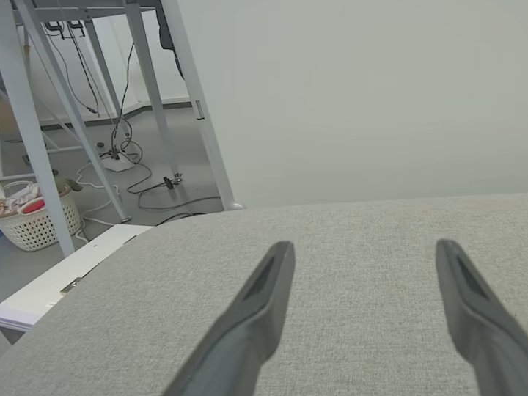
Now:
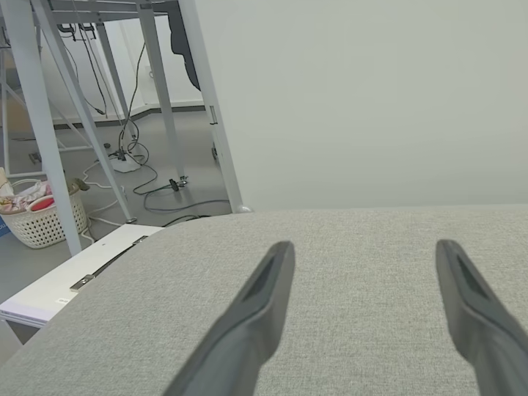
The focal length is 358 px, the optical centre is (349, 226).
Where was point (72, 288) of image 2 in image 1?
[62, 291]
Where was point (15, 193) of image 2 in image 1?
[6, 195]
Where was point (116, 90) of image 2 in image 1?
[108, 88]
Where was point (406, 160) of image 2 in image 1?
[400, 151]
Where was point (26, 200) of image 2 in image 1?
[18, 203]
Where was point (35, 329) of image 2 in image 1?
[21, 335]
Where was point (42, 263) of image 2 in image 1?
[36, 266]
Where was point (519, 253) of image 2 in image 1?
[516, 246]
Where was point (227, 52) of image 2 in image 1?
[211, 44]
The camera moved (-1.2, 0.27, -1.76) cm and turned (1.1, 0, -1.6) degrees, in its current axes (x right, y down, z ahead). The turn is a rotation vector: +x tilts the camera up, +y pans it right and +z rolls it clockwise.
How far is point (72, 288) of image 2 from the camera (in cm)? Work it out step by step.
Match in image 1: (62, 291)
Lens distortion: too large to triangulate
Estimated depth ≈ 68.7 cm
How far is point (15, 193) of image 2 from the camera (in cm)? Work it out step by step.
Match in image 1: (6, 195)
Lens distortion: too large to triangulate
Estimated depth ≈ 122.1 cm
